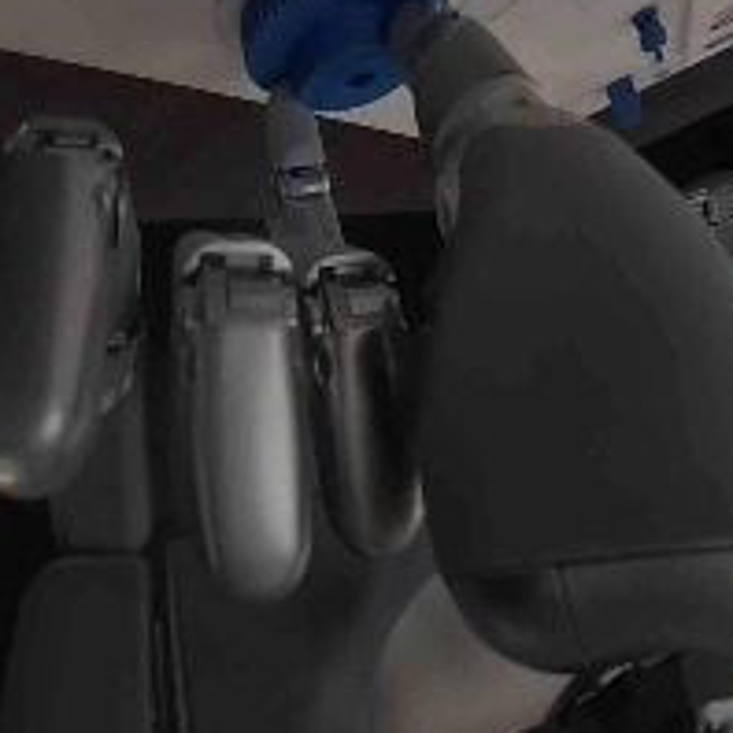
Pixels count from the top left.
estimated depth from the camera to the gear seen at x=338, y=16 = 110 millimetres
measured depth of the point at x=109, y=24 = 103 millimetres
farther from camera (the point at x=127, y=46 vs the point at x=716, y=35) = the point at x=716, y=35
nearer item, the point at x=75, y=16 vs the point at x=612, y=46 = the point at x=75, y=16
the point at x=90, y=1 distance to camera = 93 millimetres
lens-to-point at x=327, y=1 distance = 106 millimetres
